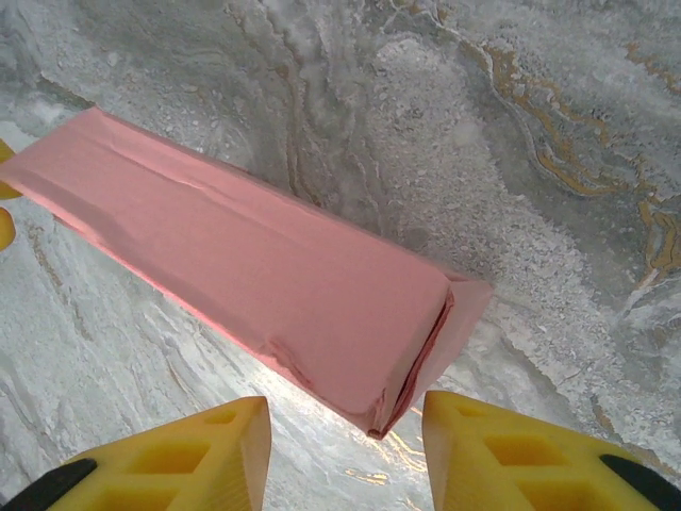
What is the true 3D distance from the spot at x=560, y=228 to the spot at x=376, y=70?
Answer: 4.7 inches
How far apart are the spot at x=285, y=36 and the spot at x=631, y=275 in real space, point to point?
Answer: 8.4 inches
camera to the spot at x=356, y=128 distance pls
Answer: 8.6 inches
From the spot at x=356, y=128, how far is the spot at x=608, y=274?
Answer: 5.3 inches
What's the depth of the spot at x=298, y=166 in this frame?
Answer: 9.2 inches
